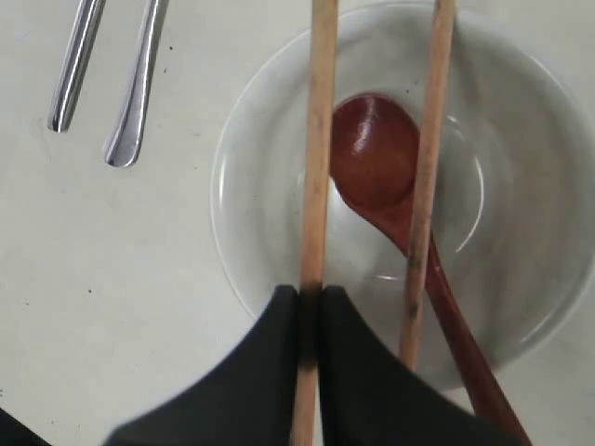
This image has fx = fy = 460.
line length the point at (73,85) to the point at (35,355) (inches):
6.3
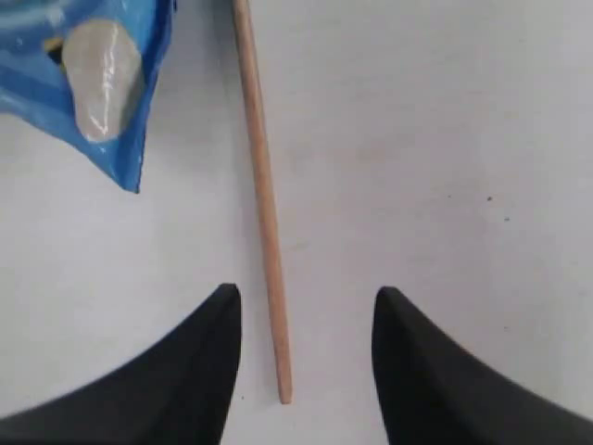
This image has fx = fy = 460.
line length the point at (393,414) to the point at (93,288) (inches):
5.2
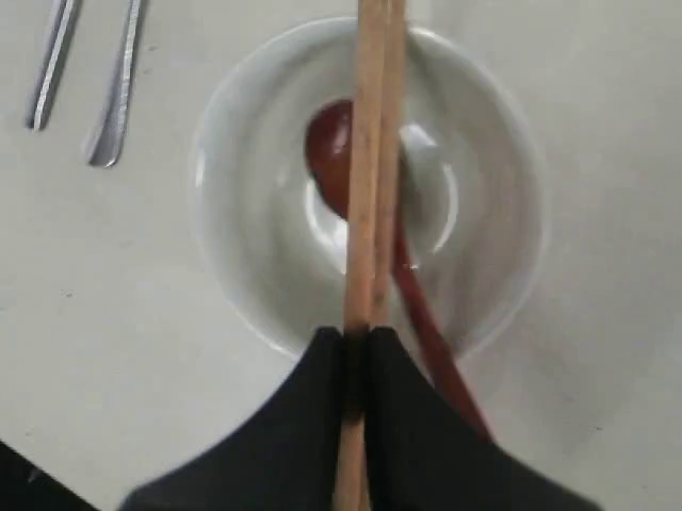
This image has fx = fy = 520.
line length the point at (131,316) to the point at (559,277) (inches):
8.2
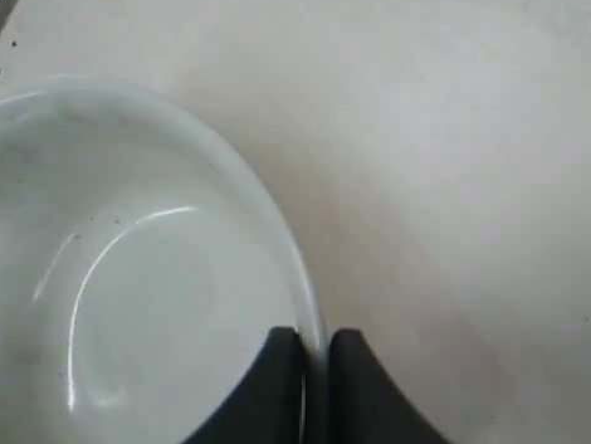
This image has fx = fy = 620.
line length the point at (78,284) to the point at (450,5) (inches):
4.8
